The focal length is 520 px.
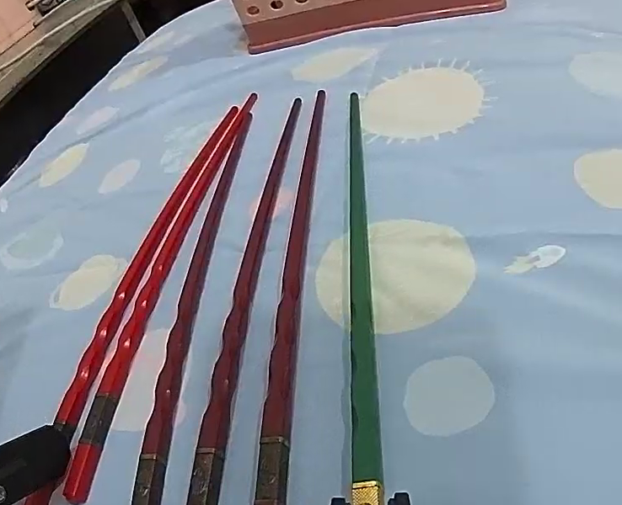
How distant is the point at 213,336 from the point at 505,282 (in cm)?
9.9

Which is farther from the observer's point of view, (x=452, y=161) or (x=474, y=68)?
(x=474, y=68)

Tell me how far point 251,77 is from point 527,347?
26.6 centimetres

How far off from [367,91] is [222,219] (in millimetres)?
105

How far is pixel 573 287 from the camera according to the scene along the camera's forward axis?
14.5 centimetres

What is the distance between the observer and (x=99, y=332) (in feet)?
0.663

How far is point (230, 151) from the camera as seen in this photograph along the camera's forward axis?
0.265m

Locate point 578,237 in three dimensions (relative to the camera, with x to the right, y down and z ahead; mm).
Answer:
(87, -9, 157)

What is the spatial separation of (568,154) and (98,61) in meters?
0.690

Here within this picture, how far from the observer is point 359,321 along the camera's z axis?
15.9 cm

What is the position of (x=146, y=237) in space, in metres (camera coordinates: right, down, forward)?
(-0.076, -0.010, 0.236)

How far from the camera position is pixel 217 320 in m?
0.185

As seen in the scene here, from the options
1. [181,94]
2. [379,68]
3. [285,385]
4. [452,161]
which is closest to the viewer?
[285,385]

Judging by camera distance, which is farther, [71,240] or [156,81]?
[156,81]

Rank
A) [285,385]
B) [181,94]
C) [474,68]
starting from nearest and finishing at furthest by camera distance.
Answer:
[285,385], [474,68], [181,94]

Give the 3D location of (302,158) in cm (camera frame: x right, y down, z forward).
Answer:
(-0.5, -4.4, 24.0)

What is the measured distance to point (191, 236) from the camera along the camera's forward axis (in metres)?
0.227

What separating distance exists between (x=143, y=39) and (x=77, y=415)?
2.317 ft

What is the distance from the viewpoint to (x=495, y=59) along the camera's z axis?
255 mm

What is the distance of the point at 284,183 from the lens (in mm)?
231

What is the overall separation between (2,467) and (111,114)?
12.81 inches

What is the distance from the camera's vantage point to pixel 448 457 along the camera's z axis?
122 millimetres

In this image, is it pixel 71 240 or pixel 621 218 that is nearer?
pixel 621 218
